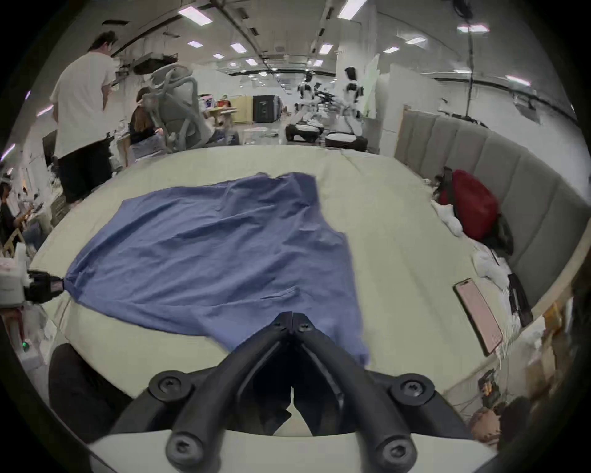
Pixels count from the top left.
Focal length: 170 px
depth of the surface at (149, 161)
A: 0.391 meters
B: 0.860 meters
B
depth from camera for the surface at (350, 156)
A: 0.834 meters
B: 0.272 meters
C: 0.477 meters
A
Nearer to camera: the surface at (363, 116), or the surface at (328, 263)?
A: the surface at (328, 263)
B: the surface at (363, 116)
A
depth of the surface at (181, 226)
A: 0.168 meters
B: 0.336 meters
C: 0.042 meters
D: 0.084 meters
B
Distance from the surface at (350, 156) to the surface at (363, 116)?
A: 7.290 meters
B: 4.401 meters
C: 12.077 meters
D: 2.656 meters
D
